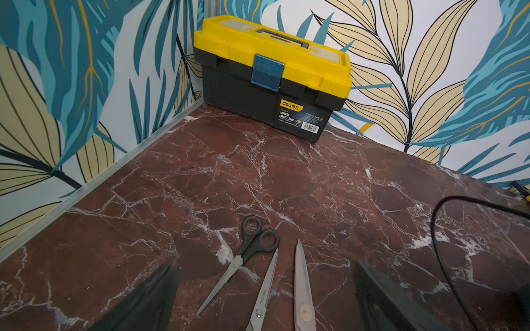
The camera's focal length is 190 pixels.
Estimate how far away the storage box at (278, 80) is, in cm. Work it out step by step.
Physical size ≈ 34.7 cm
Edge pixels: (194, 53), (344, 102)
Size in the image = sqrt((344 - 194)^2 + (102 - 53)^2) = 158 px
Distance from the camera = focal length * physical size / size in the image = 190 * 34.7 / 158 = 41.7 cm
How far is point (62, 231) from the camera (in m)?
0.237
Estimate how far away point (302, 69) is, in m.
0.382
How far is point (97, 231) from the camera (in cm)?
24.5
